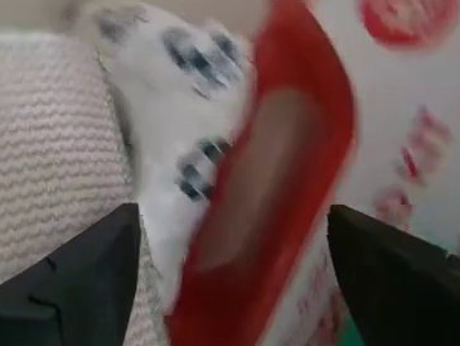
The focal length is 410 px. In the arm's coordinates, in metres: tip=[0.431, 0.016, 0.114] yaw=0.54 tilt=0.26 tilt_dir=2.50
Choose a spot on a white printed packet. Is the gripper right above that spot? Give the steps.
White printed packet: pixel (168, 111)
Where the gripper would land: (242, 182)
Gap right in the picture ≈ -0.023 m
Gap up in the picture ≈ 0.028 m
Picture right, in the arm's axes = (cos(yaw), sin(yaw)) = (cos(0.54), sin(0.54)) = (0.858, 0.514)
Picture up, in the arm's axes = (-sin(yaw), cos(yaw)) = (-0.514, 0.858)
Move = gap right × picture right + gap up × picture up = -0.023 × (0.858, 0.514) + 0.028 × (-0.514, 0.858) = (-0.034, 0.012) m
Target = tip + move = (0.431, 0.016) + (-0.034, 0.012) = (0.397, 0.028) m
Distance to move = √((-0.034)² + 0.012²) = 0.036 m
Lined up (within 0.02 m)? 0.036 ≥ 0.02, so no
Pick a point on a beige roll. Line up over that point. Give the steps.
Beige roll: pixel (18, 162)
Where the gripper would land: (242, 182)
Gap right in the picture ≈ -0.057 m
Gap up in the picture ≈ 0.016 m
Picture right, in the arm's axes = (cos(yaw), sin(yaw)) = (cos(0.54), sin(0.54)) = (0.858, 0.514)
Picture up, in the arm's axes = (-sin(yaw), cos(yaw)) = (-0.514, 0.858)
Move = gap right × picture right + gap up × picture up = -0.057 × (0.858, 0.514) + 0.016 × (-0.514, 0.858) = (-0.057, -0.016) m
Target = tip + move = (0.431, 0.016) + (-0.057, -0.016) = (0.374, 0.000) m
Distance to move = √((-0.057)² + (-0.016)²) = 0.059 m
Lined up before moving (within 0.02 m)? 0.059 ≥ 0.02, so no
